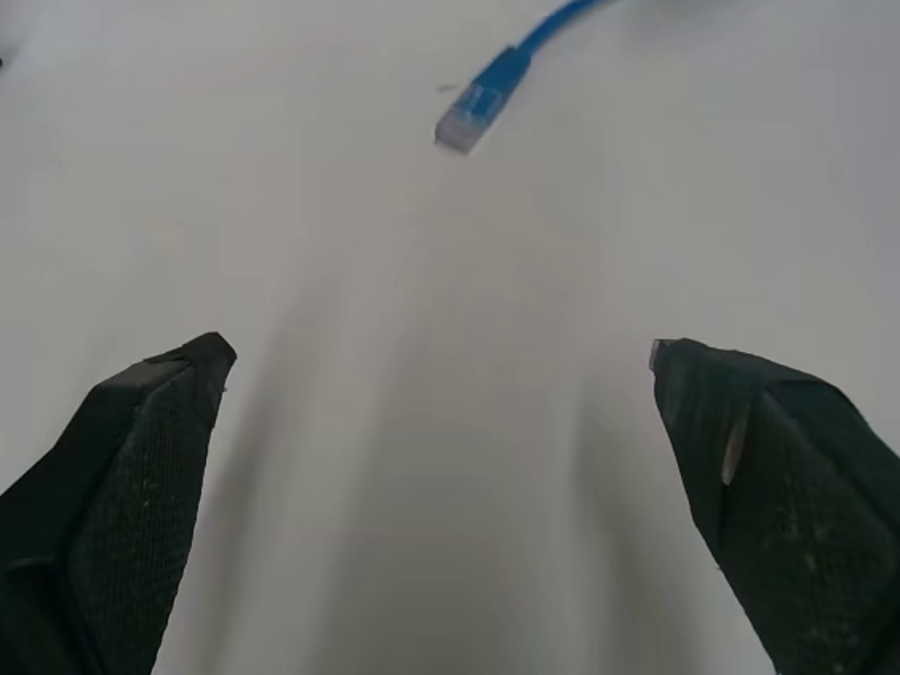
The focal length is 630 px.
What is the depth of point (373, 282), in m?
0.166
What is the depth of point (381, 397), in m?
0.149
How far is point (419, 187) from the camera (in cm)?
18.0
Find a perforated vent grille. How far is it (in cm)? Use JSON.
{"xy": [130, 546], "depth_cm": 6.7}
